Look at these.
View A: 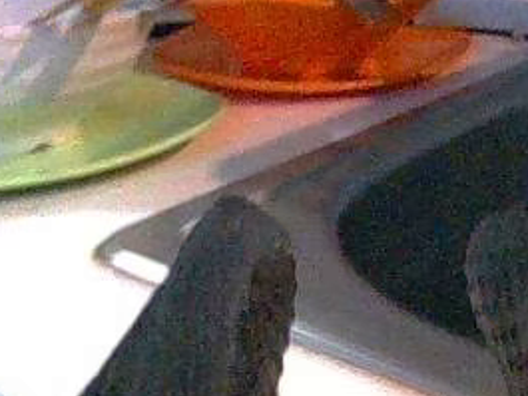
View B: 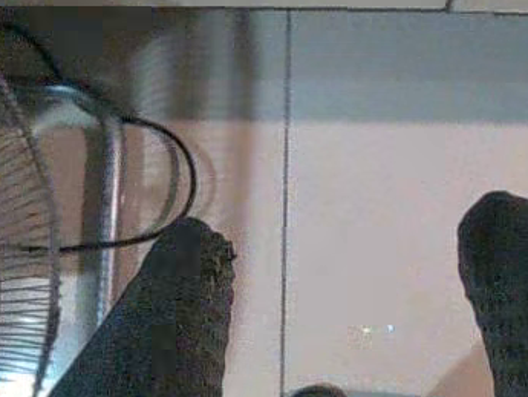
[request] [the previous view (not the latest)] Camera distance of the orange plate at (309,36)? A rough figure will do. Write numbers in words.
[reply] Twenty inches.
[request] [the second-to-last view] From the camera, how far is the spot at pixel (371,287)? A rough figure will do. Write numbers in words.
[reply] Ten inches.
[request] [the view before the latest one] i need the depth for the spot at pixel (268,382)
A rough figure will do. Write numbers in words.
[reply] Three inches.
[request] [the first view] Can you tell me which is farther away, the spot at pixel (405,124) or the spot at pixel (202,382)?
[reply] The spot at pixel (405,124).
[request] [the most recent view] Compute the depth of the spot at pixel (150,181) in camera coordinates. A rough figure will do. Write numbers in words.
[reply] Twenty-five inches.
